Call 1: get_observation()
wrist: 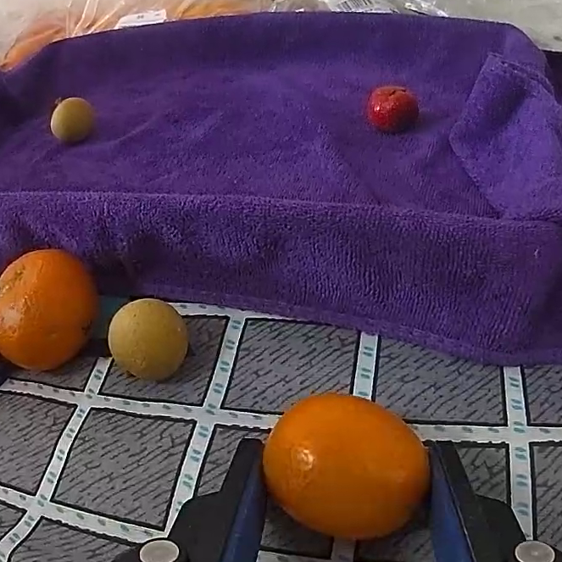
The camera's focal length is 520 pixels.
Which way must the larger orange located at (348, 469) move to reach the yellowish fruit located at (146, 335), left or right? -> left
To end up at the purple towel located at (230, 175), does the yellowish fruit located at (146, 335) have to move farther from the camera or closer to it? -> farther
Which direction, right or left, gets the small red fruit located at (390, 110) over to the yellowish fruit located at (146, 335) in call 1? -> left
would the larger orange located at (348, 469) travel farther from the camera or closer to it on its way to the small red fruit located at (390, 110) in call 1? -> farther
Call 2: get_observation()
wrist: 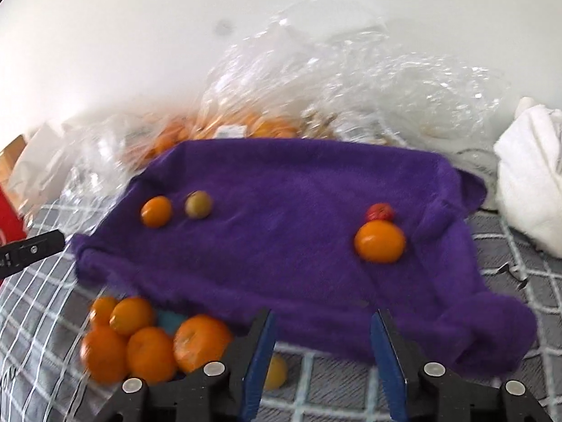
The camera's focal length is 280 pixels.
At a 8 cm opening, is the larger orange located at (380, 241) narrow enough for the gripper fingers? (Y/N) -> Y
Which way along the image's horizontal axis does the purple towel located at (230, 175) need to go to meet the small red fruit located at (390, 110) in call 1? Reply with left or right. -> right
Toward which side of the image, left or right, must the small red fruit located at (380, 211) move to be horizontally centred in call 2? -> left
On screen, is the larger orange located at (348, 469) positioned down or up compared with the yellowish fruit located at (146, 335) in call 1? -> down
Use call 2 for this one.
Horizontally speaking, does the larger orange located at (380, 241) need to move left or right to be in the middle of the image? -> left
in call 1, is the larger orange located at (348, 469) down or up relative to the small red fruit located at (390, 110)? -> down
